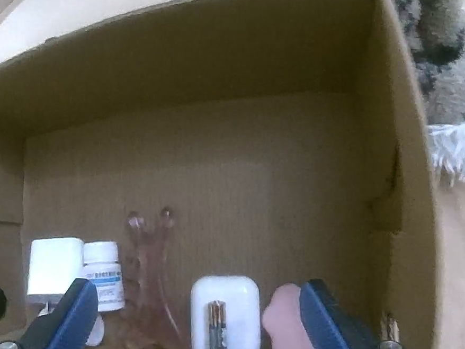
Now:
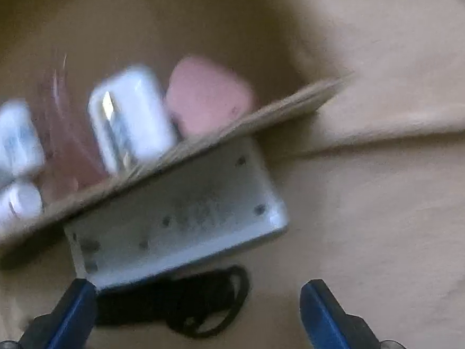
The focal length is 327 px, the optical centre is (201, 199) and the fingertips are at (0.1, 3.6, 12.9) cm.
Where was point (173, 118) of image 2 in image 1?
[266, 335]
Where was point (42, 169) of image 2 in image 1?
[117, 310]
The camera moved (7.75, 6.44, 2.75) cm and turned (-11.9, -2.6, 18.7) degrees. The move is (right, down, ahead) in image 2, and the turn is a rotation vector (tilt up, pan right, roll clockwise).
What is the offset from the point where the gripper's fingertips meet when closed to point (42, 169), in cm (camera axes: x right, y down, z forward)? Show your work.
Match in image 1: (117, 310)
Lens distortion: too large to triangulate
Depth ≈ 19.9 cm
Right of the camera ≈ -10.6 cm
Down from the camera ≈ -2.0 cm
From the fingertips = (right, down, depth) - fingertips = (-10.6, -2.0, 19.9) - (0.1, 3.6, 12.9) = (-10.7, -5.6, 7.0) cm
Would closing now pinch that exact spot? no
